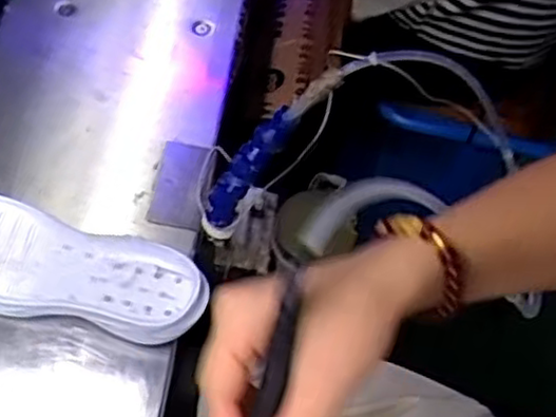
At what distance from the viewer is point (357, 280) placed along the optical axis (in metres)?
0.333

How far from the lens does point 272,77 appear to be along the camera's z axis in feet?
2.905

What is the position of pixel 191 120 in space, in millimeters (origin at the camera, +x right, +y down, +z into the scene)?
(-81, -81, 700)

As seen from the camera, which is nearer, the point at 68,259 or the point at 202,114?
the point at 68,259

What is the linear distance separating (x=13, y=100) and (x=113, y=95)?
93mm

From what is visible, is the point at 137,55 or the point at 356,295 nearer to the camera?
the point at 356,295

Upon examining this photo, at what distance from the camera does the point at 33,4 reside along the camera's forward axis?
734 mm

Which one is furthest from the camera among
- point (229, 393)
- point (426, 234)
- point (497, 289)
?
point (497, 289)

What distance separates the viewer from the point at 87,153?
0.674m

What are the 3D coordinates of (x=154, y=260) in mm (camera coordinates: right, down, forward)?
(-98, 41, 593)

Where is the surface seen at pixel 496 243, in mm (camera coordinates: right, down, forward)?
(102, 17, 369)

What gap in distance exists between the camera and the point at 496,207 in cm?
38.2

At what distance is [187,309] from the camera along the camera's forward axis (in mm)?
568

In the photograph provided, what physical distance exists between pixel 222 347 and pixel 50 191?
38.0 centimetres

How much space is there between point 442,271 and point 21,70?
1.637ft

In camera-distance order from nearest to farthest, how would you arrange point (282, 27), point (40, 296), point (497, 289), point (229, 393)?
point (229, 393) < point (497, 289) < point (40, 296) < point (282, 27)

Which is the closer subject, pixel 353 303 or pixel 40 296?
pixel 353 303

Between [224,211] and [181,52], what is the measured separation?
0.204m

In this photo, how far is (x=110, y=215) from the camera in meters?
0.647

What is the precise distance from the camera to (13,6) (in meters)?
0.724

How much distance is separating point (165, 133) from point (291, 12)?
0.297m

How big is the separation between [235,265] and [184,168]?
10.1 centimetres

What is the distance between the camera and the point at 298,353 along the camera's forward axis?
315mm
